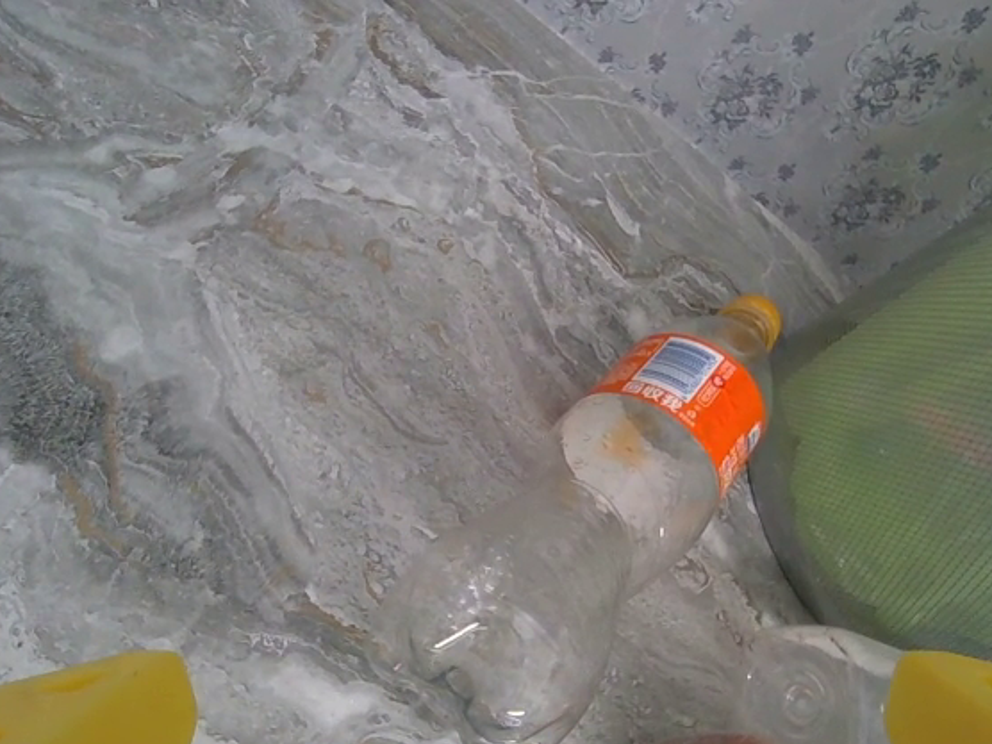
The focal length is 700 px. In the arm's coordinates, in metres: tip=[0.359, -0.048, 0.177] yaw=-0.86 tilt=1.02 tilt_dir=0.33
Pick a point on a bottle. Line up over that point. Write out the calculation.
Bottle: pixel (502, 616)
Where the gripper would land: (272, 739)
Error right in the picture ≈ 0.044 m
Error up in the picture ≈ 0.032 m
Picture right, in the arm's axes = (cos(yaw), sin(yaw)) = (cos(-0.86), sin(-0.86)) = (0.652, -0.758)
Picture up, in the arm's axes = (-sin(yaw), cos(yaw)) = (0.758, 0.652)
Move = error right × picture right + error up × picture up = 0.044 × (0.652, -0.758) + 0.032 × (0.758, 0.652) = (0.053, -0.012) m
New position = tip + move = (0.359, -0.048) + (0.053, -0.012) = (0.412, -0.060) m
Length of the move = √(0.053² + (-0.012)²) = 0.054 m
Lined up before the move (within 0.02 m)? 0.054 ≥ 0.02, so no
